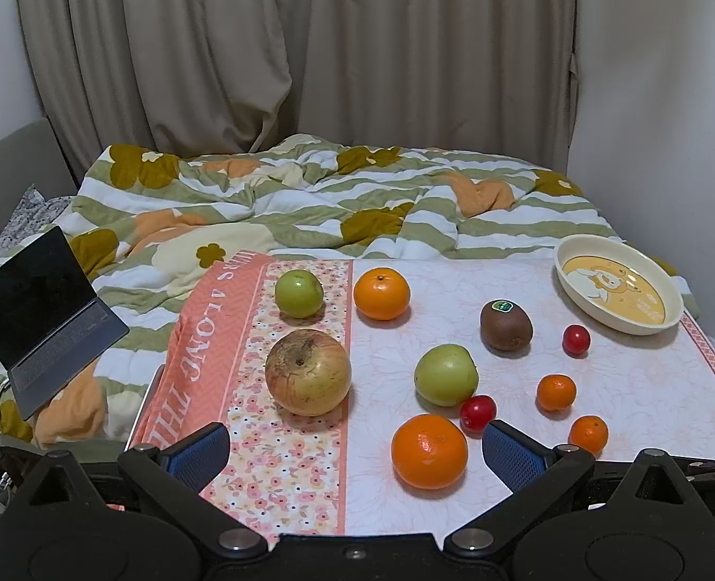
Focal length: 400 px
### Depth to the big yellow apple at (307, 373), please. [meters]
Around 0.299m.

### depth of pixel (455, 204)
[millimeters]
983mm.

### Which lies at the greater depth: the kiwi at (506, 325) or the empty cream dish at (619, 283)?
The empty cream dish is farther.

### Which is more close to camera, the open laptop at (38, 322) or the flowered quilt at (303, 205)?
The open laptop sits closer.

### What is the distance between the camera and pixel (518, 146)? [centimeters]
I'd say 154.1cm.

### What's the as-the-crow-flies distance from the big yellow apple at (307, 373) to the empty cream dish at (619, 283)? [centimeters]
~45.1cm

